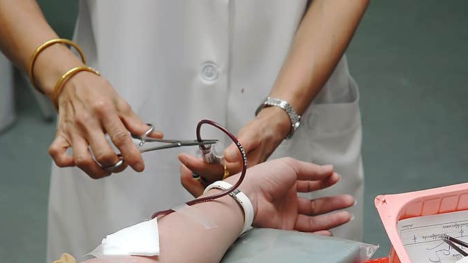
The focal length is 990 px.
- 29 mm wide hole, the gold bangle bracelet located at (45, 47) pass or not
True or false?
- False
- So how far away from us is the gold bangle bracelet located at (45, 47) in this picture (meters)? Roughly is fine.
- 1.23 m
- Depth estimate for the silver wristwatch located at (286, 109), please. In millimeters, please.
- 1266 mm
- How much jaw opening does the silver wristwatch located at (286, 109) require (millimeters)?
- 56 mm
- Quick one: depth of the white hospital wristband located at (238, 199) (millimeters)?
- 1163 mm
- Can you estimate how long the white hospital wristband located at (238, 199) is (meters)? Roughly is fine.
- 0.07 m
